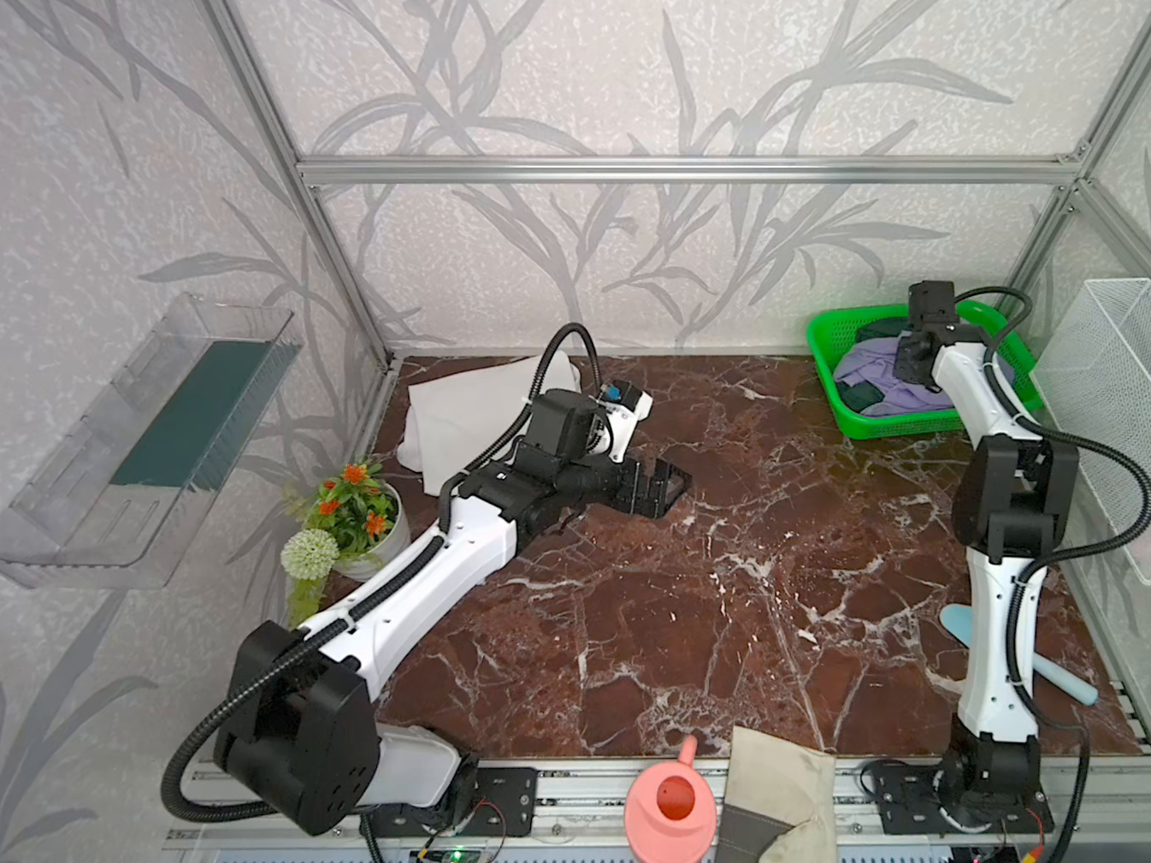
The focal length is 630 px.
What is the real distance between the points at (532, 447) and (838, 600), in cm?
54.4
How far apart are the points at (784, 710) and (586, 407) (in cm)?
49.5
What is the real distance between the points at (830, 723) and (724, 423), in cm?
50.6
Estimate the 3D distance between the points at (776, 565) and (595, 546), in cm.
27.9
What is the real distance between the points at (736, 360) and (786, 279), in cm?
18.2
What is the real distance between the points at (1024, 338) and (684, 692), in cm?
87.4
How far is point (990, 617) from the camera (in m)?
0.66
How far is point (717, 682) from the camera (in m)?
0.85
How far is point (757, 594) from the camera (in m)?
0.92
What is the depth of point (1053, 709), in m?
0.82
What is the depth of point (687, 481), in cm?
76.8
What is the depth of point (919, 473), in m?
1.07
